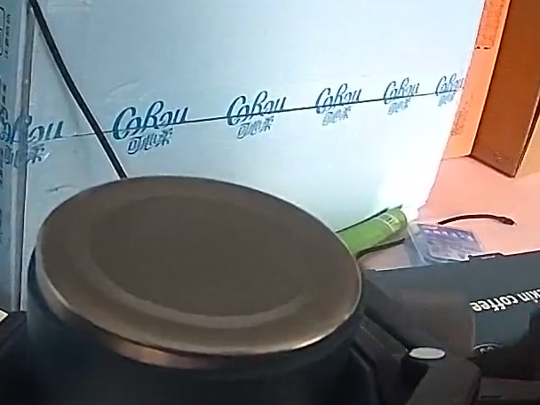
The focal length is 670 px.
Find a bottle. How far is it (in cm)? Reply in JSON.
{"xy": [188, 376], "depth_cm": 9.2}
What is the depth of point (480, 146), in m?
0.806
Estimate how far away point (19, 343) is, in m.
0.120
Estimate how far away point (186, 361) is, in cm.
9.1
